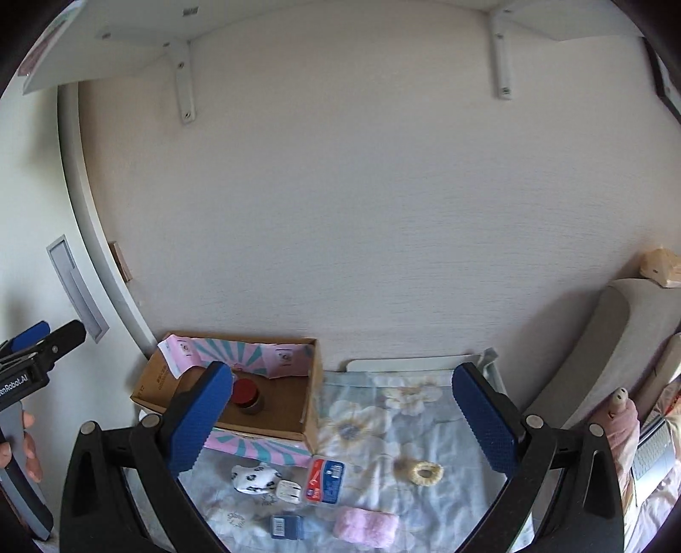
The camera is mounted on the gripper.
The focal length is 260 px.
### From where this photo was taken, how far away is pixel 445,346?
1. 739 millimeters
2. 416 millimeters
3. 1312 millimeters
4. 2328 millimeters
2

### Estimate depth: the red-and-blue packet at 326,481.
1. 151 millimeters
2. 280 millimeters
2

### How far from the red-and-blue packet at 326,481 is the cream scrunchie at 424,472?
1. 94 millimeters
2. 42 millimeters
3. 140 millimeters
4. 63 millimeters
3

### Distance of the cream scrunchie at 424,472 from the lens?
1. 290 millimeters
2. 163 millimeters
1

